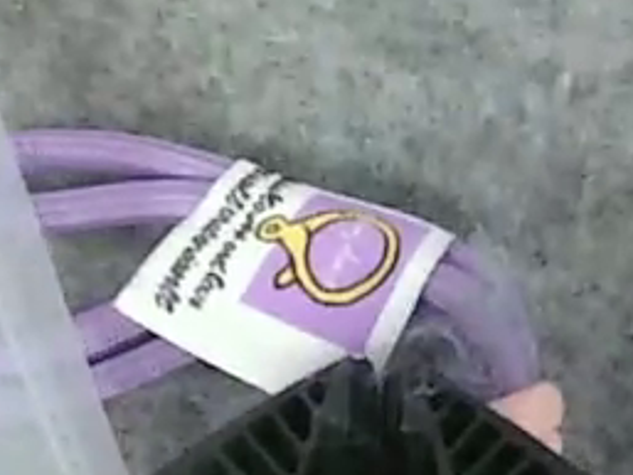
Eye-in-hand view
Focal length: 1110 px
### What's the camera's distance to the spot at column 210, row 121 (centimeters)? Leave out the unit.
15.0

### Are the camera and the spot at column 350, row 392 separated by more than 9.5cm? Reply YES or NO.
YES

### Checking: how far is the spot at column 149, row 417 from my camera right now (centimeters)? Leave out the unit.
14.1

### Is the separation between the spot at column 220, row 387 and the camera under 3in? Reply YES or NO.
NO

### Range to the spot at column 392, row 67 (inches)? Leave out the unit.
5.8

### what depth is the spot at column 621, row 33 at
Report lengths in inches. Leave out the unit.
5.7

